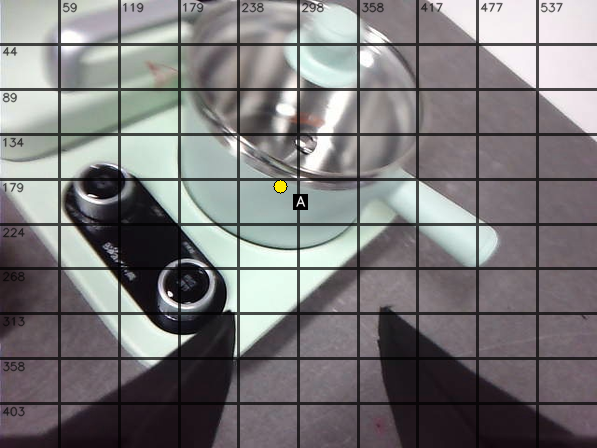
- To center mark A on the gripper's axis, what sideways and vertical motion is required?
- Left 15 mm / up 4 mm.
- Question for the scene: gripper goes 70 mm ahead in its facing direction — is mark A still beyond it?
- Yep.
